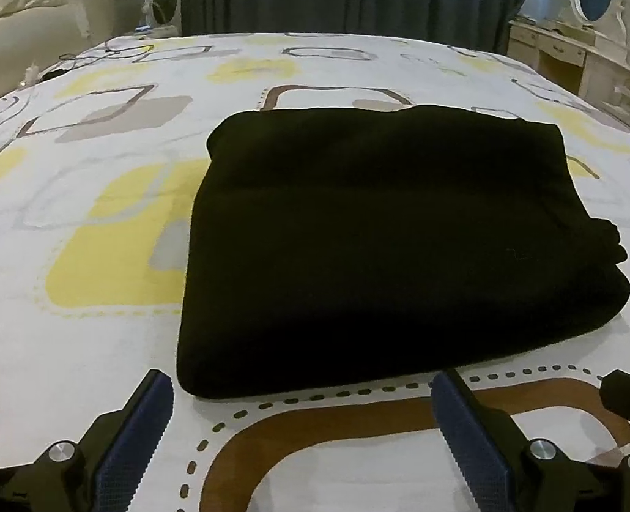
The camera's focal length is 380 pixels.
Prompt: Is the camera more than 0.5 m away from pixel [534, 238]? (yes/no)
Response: no

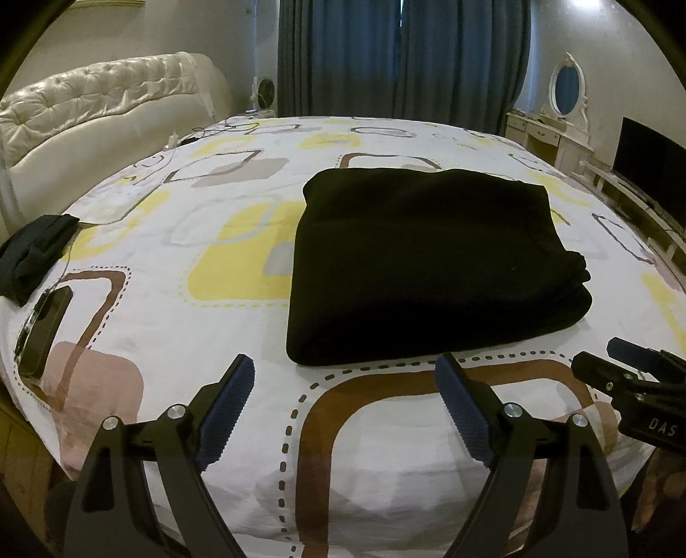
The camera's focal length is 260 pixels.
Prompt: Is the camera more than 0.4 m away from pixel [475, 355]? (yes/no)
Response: no

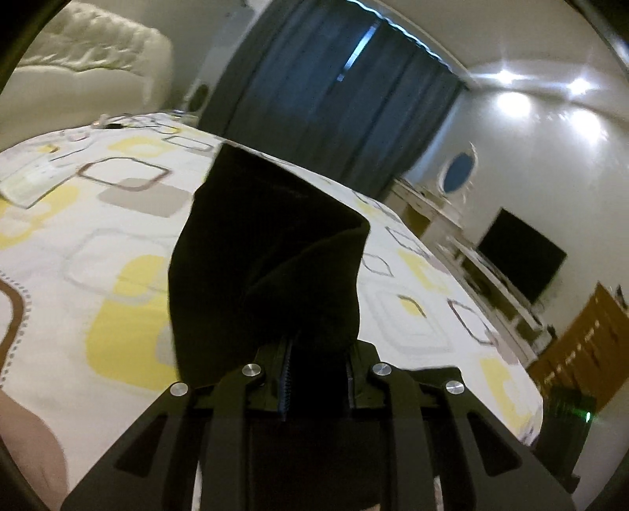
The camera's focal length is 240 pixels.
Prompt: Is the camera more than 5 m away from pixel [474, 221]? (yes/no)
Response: no

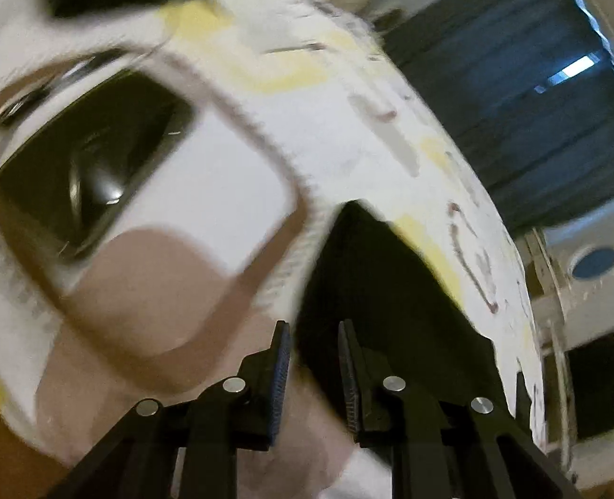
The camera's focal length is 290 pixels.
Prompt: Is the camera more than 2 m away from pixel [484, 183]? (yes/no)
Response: yes

